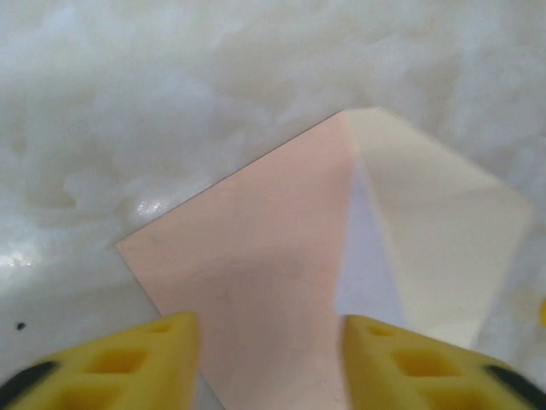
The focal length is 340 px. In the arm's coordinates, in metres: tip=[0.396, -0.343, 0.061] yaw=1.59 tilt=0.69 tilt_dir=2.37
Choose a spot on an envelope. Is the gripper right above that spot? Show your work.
Envelope: pixel (256, 248)
Going straight down, the gripper lands at: (215, 296)
Gap right in the image: about 0.017 m
Gap up in the image: about 0.018 m
Image right, in the arm's axes = (cos(yaw), sin(yaw)) = (cos(1.59), sin(1.59)) = (-0.019, 1.000)
Image up, in the arm's axes = (-sin(yaw), cos(yaw)) = (-1.000, -0.019)
Move = gap right * image right + gap up * image up = 0.017 * (-0.019, 1.000) + 0.018 * (-1.000, -0.019) = (-0.018, 0.017) m
New position = tip + move = (0.396, -0.343) + (-0.018, 0.017) = (0.378, -0.326) m
Length of the move = sqrt((-0.018)^2 + 0.017^2) = 0.025 m
Lined up (within 0.02 m)? 0.025 >= 0.02, so no
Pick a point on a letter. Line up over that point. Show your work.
Letter: pixel (366, 272)
Going straight down, the gripper lands at: (215, 296)
Gap right in the image: about 0.076 m
Gap up in the image: about 0.004 m
Image right, in the arm's axes = (cos(yaw), sin(yaw)) = (cos(1.59), sin(1.59)) = (-0.019, 1.000)
Image up, in the arm's axes = (-sin(yaw), cos(yaw)) = (-1.000, -0.019)
Move = gap right * image right + gap up * image up = 0.076 * (-0.019, 1.000) + 0.004 * (-1.000, -0.019) = (-0.005, 0.076) m
New position = tip + move = (0.396, -0.343) + (-0.005, 0.076) = (0.391, -0.267) m
Length of the move = sqrt((-0.005)^2 + 0.076^2) = 0.076 m
Lined up already (within 0.02 m)? 0.076 >= 0.02, so no
